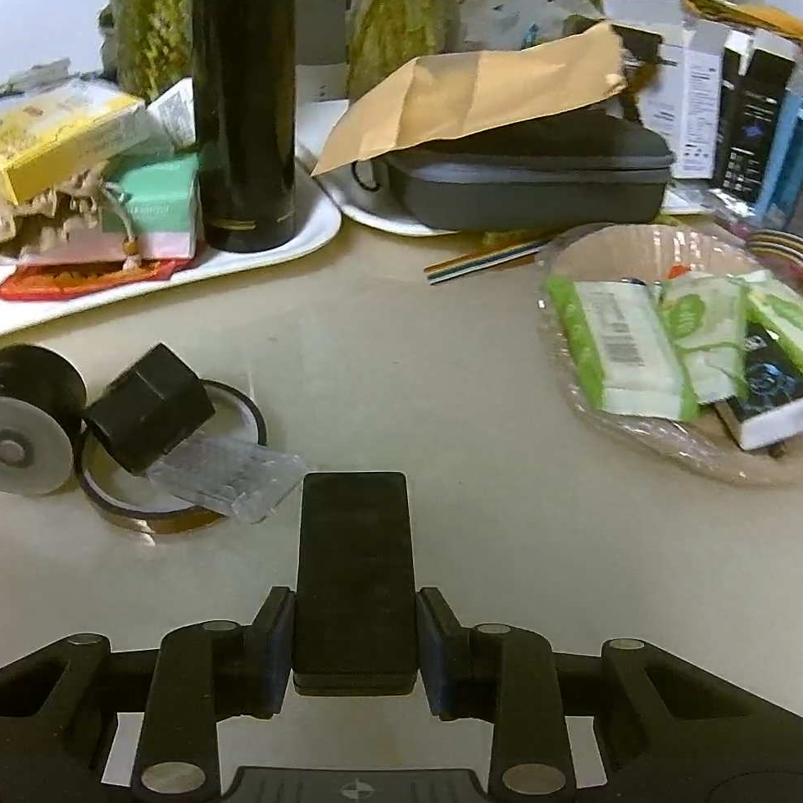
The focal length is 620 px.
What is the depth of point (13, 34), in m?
0.658
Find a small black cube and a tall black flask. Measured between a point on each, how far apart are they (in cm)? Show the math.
Small black cube: at (151, 419), depth ~ 24.4 cm
Tall black flask: at (243, 67), depth ~ 29.6 cm
Difference in the image plane ~ 20.7 cm
Depth difference = 29.6 - 24.4 = 5.2 cm
Total distance = sqrt(difference in the image plane**2 + depth difference**2) = sqrt(20.7**2 + 5.2**2) = 21.3 cm
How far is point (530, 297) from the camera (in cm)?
36.8
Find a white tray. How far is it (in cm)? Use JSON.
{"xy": [315, 231], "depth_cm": 38.7}
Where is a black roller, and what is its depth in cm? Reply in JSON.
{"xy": [20, 432], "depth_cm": 23.0}
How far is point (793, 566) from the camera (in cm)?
23.9
